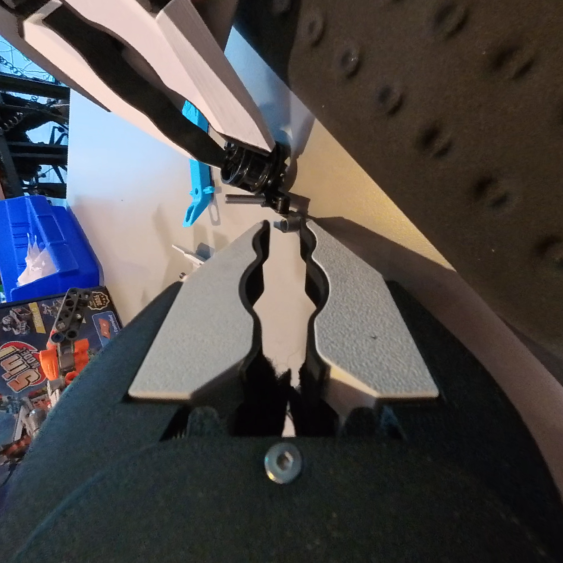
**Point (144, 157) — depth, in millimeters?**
272 mm

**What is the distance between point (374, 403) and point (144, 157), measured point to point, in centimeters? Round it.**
29 cm

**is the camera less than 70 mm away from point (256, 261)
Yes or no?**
No

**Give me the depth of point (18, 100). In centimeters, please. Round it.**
250 cm

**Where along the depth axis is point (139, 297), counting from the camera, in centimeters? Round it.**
36 cm

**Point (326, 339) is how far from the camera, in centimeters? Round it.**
8 cm

